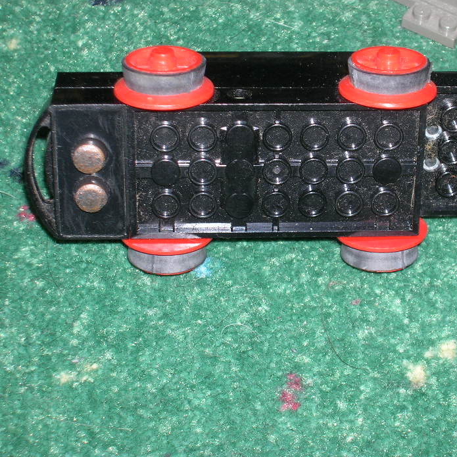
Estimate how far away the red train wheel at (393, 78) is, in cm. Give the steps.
Edge pixels: (337, 86), (436, 86)
True size ≈ 2.1 cm
Apparent size = 436 − 337 = 99 px
Focal length ≈ 1520 px
Depth = focal length × true size ÷ apparent size = 1520 × 2.1 ÷ 99 = 32.2 cm
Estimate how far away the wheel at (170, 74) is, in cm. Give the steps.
Edge pixels: (114, 86), (214, 86)
True size ≈ 2.1 cm
Apparent size = 214 − 114 = 100 px
Depth = focal length × true size ÷ apparent size = 1520 × 2.1 ÷ 100 = 31.9 cm
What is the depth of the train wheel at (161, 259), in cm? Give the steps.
Edge pixels: (127, 257), (206, 256)
True size ≈ 1.8 cm
Apparent size = √((206 − 127)² + (257 − 256)²) = 79 px
Depth = focal length × true size ÷ apparent size = 1520 × 1.8 ÷ 79 = 34.6 cm
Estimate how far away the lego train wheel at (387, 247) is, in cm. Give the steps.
Edge pixels: (340, 252), (427, 233)
True size ≈ 2.0 cm
Apparent size = √((427 − 340)² + (252 − 233)²) = 89 px
Depth = focal length × true size ÷ apparent size = 1520 × 2.0 ÷ 89 = 34.2 cm
